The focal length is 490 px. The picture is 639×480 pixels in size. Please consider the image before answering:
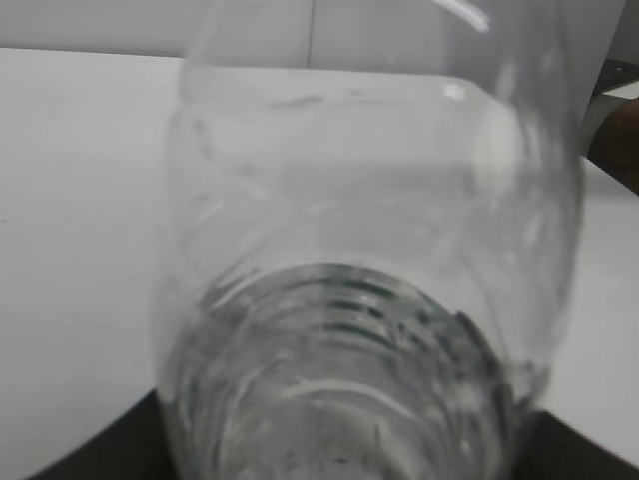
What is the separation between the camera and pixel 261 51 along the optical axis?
59.5 cm

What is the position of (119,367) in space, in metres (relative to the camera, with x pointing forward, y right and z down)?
(0.185, -0.075, 0.054)

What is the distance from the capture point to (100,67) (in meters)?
0.510

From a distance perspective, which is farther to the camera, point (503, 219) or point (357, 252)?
point (503, 219)

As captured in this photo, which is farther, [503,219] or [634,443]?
[503,219]

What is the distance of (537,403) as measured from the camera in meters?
0.193

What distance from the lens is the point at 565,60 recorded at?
0.581 metres

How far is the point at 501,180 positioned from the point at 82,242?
11.54 inches

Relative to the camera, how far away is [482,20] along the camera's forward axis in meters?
0.572

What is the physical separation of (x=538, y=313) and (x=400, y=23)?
0.433 meters

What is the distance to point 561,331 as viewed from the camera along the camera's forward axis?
0.241 meters

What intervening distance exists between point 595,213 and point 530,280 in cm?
8.8

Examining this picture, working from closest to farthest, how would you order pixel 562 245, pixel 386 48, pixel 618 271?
1. pixel 618 271
2. pixel 562 245
3. pixel 386 48

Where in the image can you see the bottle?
[370, 301]

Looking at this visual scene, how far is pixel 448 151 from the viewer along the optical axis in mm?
414

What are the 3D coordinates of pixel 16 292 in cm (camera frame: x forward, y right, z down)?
(21.7, -13.2, 3.0)

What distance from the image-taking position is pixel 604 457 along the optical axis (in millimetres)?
70

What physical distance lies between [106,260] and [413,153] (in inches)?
10.08
